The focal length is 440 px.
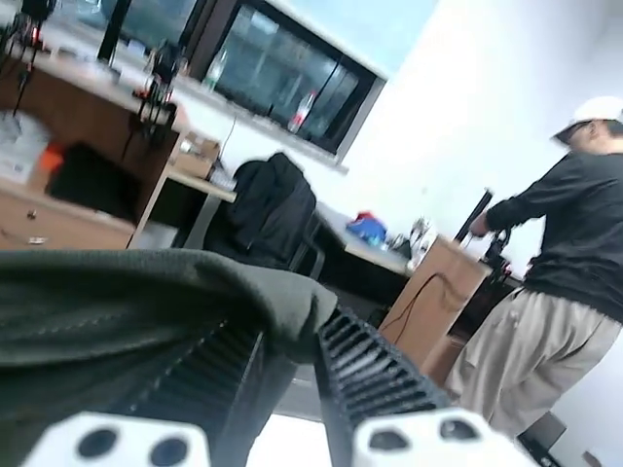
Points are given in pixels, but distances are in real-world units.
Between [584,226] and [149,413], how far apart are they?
1697 millimetres

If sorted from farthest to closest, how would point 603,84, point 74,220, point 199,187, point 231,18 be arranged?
point 603,84, point 231,18, point 199,187, point 74,220

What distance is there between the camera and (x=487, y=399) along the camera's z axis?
1544 mm

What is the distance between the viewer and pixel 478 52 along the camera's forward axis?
2.663 metres

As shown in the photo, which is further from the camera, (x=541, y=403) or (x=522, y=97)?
(x=522, y=97)

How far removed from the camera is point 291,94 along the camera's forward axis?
2.480 m

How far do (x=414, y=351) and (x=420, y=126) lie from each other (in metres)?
1.474

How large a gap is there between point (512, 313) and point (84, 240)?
1422 mm

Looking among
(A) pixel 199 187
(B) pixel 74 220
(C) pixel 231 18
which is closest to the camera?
(B) pixel 74 220

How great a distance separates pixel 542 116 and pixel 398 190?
1119 mm

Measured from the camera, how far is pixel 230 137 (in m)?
2.379

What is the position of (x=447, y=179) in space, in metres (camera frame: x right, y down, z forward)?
(0.932, -0.314, 2.922)

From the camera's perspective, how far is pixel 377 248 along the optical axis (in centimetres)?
222.5

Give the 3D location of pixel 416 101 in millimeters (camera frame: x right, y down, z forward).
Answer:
(661, -754, 2663)

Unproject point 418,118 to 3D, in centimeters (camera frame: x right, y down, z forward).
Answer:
(68.4, -66.5, 270.5)

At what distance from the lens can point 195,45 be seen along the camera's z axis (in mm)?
2244

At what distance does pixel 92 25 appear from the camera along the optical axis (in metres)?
2.031

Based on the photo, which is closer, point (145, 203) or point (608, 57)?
point (145, 203)

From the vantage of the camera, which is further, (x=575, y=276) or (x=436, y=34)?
(x=436, y=34)

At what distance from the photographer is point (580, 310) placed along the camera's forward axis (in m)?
1.401

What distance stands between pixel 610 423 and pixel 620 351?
35.3cm

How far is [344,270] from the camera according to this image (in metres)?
2.362

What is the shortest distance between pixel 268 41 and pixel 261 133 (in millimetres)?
476
